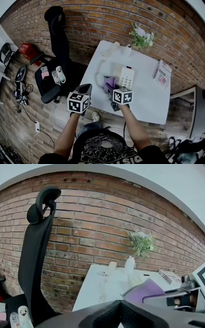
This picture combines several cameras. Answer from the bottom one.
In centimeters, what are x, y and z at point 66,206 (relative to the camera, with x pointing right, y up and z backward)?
(-26.8, 29.6, -55.1)

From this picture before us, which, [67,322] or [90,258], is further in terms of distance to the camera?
[90,258]

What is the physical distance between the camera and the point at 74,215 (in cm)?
55.7

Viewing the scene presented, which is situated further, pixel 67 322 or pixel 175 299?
pixel 175 299

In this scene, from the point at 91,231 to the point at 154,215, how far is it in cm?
52.4

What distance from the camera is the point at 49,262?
0.584 metres

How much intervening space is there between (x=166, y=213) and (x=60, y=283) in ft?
3.711

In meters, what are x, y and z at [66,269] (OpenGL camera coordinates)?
(-0.299, -0.173, -0.588)

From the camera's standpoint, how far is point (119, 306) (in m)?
0.080

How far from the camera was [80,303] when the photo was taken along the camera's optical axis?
200 mm

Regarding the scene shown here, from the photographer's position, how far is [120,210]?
55.2 cm

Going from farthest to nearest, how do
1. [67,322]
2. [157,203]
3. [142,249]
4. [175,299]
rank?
[157,203], [142,249], [175,299], [67,322]

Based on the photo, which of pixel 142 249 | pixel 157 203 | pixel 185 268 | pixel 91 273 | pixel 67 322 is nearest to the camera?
pixel 67 322

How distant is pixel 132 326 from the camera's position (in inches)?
1.94

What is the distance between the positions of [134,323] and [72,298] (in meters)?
0.776

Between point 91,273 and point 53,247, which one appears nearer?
point 91,273

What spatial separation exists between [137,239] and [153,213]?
1.052ft

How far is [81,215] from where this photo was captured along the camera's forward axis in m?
0.557

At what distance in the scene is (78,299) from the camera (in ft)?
0.706

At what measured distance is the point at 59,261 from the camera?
583 millimetres

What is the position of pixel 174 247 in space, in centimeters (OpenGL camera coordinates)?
(72.4, 2.6, -57.4)

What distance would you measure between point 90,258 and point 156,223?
0.627 meters

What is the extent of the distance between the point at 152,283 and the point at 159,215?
0.658m
